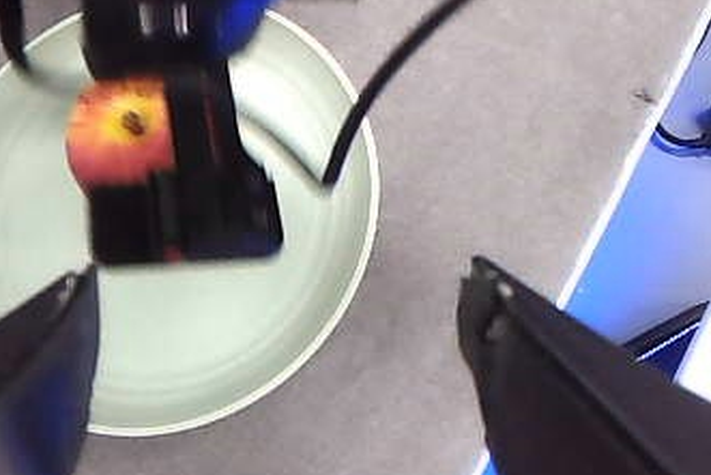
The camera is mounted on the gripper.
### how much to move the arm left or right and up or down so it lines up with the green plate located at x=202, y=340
Left 3.4 cm; down 17.2 cm.

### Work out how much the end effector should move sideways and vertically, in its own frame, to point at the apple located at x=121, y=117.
Left 4.9 cm; down 3.8 cm.

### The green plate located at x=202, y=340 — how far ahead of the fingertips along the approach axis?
23.9 cm.

